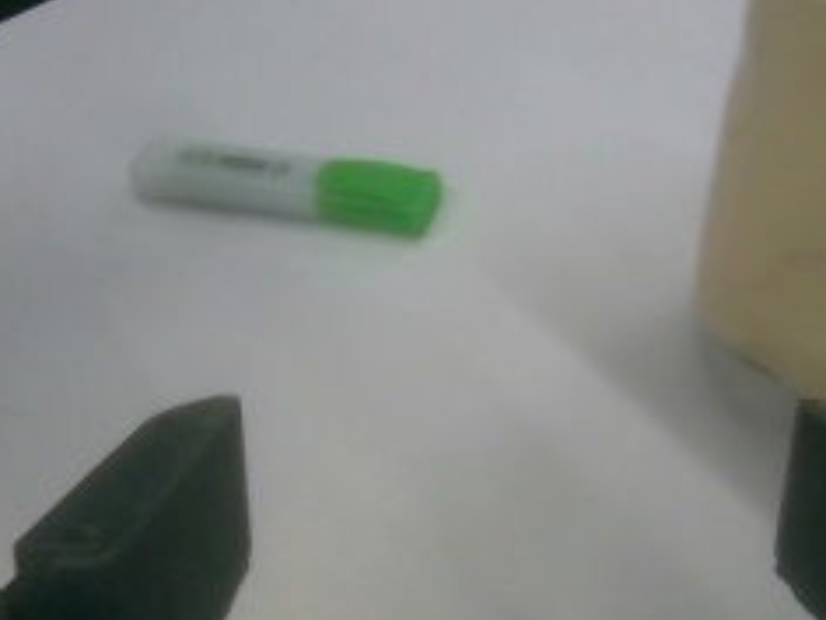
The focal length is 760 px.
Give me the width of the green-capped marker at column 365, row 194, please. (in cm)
2 centimeters
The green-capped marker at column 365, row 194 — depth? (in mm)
265 millimeters
